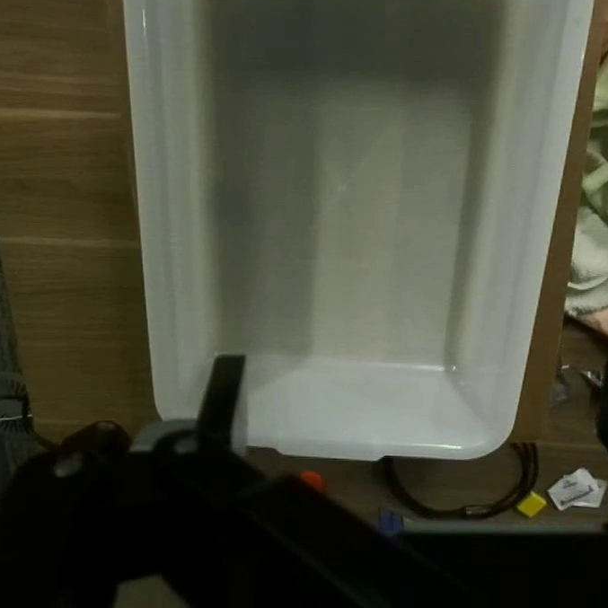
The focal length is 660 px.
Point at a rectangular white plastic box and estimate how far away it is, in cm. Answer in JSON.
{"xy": [356, 85], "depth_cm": 48.3}
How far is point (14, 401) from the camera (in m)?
1.851
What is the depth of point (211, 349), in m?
0.570
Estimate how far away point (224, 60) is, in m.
0.481
